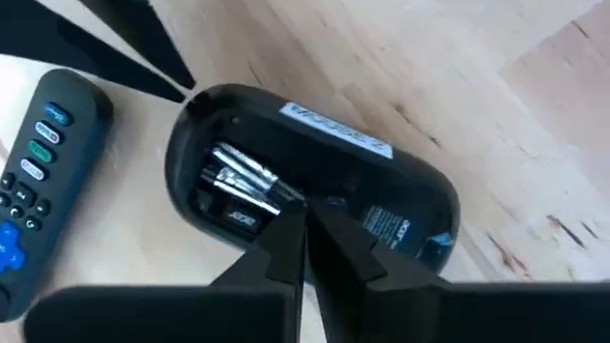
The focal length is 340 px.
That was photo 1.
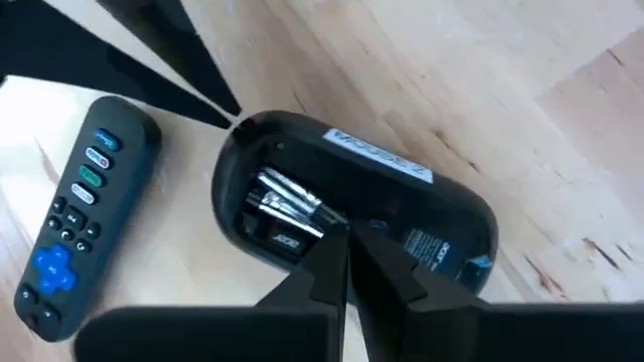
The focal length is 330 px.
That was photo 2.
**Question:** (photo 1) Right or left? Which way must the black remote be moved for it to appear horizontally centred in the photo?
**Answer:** right

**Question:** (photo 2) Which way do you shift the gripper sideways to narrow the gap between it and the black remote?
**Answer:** left

